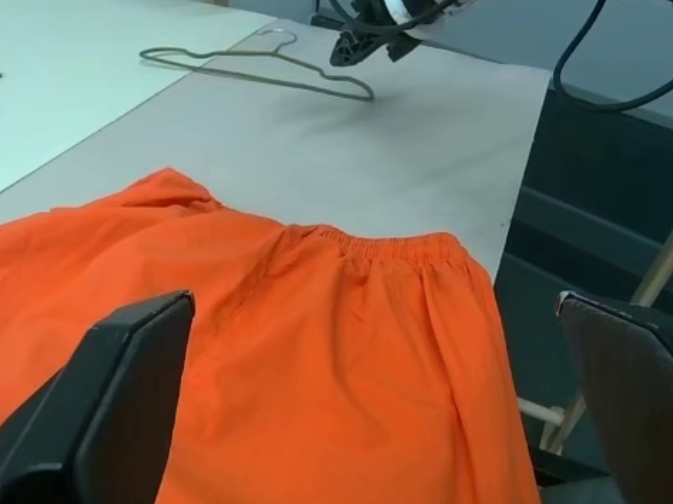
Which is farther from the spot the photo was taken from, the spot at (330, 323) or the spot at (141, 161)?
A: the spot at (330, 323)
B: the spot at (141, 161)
B
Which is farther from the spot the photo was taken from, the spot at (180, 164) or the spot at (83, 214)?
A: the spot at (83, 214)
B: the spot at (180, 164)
B
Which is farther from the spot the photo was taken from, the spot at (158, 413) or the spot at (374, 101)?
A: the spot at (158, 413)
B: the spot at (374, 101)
B
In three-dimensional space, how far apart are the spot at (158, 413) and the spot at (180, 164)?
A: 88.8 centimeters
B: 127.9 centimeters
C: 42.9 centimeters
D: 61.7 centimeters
C
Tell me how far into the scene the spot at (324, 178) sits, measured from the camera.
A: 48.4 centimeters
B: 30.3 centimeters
A
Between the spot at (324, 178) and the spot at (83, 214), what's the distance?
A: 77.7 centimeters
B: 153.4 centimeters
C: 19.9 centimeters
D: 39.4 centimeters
C
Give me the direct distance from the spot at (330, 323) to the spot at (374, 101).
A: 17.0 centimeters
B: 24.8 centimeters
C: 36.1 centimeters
C
